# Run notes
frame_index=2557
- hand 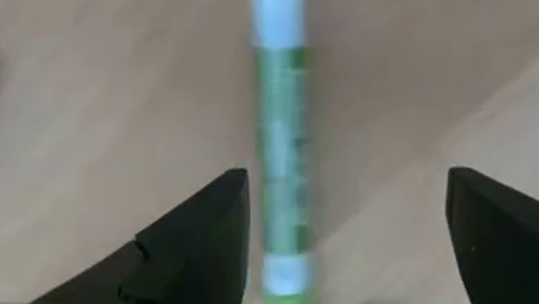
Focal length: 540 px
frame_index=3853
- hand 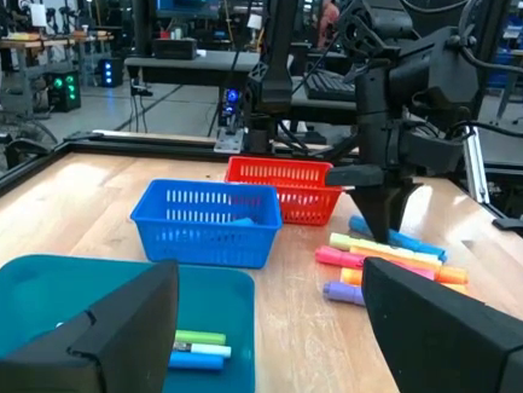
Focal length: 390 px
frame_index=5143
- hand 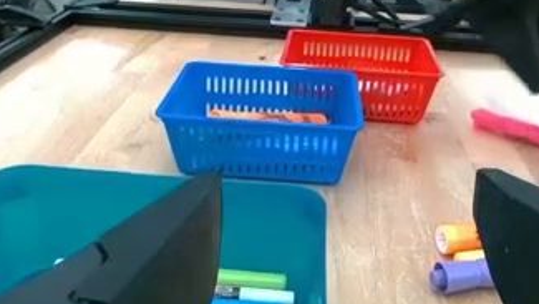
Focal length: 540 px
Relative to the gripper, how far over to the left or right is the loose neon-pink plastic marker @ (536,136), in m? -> 0.210 to the right
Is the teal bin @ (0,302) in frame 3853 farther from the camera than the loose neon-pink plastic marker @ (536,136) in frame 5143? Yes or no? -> no
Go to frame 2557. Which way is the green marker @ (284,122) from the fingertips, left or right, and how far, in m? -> 0.012 to the left
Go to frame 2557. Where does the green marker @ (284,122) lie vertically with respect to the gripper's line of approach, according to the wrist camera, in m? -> 0.010 up
